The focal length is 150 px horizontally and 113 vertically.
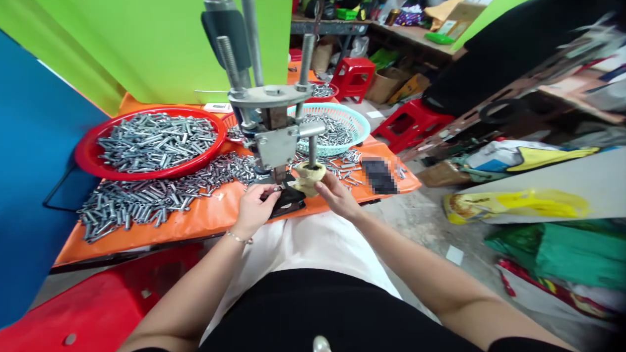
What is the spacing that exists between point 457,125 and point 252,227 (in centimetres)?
53.3

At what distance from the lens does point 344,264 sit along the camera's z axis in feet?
1.19

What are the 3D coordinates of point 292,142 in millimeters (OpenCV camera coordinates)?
(-27, -58, 196)

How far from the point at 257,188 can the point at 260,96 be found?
223 millimetres

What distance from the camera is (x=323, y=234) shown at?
0.41m

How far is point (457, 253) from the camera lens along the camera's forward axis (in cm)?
117.4

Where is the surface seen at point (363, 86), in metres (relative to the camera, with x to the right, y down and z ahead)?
(0.515, -1.258, 1.709)

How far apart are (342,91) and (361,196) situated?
6.390 feet

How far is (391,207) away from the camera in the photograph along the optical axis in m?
1.23

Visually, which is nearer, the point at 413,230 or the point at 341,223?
the point at 341,223

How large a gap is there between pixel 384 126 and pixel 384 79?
88.8 cm

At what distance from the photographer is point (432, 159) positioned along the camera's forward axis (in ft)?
5.29

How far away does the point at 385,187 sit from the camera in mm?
492

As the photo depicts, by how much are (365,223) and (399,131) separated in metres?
1.78

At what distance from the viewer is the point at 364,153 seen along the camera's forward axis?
561mm

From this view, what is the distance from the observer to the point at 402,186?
0.52 m

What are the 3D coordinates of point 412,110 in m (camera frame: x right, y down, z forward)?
(0.745, -0.666, 1.291)

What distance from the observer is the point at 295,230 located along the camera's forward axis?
16.63 inches

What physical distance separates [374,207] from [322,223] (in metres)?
0.89
